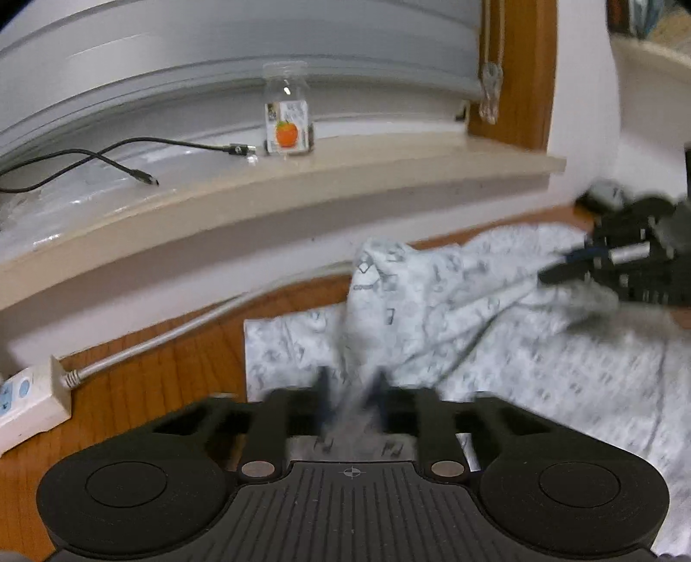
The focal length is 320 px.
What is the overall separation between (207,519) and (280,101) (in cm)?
27.8

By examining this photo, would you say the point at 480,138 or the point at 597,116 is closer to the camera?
the point at 480,138

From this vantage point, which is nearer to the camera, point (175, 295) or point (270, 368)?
point (270, 368)

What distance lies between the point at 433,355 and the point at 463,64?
40.2cm

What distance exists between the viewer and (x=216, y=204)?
0.633ft

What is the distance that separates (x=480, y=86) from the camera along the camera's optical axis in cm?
37.5

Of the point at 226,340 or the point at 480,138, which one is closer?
the point at 226,340

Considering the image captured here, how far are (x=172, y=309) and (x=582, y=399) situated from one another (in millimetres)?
330

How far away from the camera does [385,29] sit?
0.896ft

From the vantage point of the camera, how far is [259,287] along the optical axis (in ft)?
0.899

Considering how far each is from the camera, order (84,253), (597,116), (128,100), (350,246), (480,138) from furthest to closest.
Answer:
(597,116), (480,138), (350,246), (128,100), (84,253)

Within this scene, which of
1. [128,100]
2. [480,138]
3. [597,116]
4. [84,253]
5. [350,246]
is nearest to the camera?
[84,253]

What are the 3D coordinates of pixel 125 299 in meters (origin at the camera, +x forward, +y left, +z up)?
(0.220, 0.189, -0.006)

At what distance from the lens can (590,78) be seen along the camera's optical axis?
15.94 inches

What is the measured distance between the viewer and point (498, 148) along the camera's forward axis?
36.4 centimetres

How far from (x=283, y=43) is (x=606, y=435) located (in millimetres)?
411

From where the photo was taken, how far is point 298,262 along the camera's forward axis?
0.988 ft

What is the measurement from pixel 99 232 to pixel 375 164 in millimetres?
209

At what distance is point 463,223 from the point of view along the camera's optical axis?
16.07 inches

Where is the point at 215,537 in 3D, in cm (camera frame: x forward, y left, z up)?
(3.9, 2.3, -4.1)

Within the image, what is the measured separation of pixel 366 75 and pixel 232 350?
0.991ft

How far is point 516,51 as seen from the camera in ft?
1.029

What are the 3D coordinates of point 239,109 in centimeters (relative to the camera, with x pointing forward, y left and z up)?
(26.2, 11.0, 17.7)
